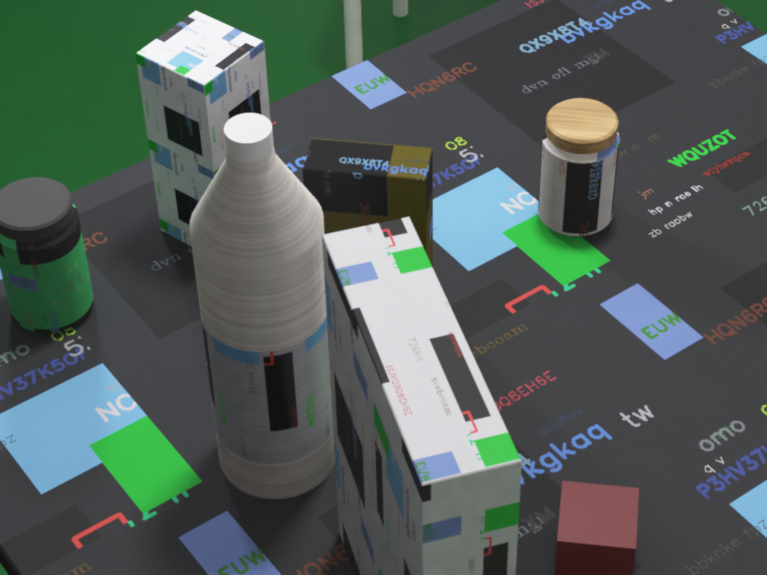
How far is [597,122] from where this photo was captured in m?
1.42

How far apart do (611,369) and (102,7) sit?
217.7cm

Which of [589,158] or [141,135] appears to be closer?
[589,158]

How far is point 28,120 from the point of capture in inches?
121.66

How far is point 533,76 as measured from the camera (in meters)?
1.64

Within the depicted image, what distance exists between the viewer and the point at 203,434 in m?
1.33

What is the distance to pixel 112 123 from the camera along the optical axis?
10.103 ft

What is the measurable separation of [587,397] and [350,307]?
1.263 feet

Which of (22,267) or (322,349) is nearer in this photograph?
(322,349)

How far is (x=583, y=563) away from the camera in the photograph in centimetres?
119.4

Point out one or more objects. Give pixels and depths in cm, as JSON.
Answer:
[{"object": "block", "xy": [596, 529], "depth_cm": 118.8}, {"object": "box", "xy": [412, 418], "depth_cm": 94.8}]

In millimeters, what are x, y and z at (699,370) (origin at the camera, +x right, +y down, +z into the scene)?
(246, 64, 1365)

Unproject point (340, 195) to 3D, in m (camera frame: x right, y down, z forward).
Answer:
(-0.032, -0.069, 1.303)

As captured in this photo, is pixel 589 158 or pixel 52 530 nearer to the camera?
pixel 52 530

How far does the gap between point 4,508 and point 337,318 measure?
0.36m

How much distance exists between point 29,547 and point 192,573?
12.1 cm

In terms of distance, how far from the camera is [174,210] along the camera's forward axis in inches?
57.52

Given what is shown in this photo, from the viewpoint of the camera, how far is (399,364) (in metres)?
0.98
